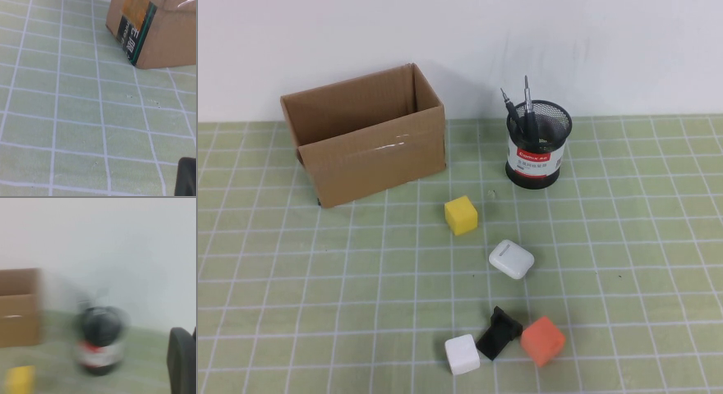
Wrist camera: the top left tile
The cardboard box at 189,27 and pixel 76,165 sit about 22.7 centimeters from each other.
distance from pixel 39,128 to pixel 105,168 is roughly 7.1 centimeters
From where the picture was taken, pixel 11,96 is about 32.7 centimeters away.
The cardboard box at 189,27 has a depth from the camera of 40.4 centimeters.
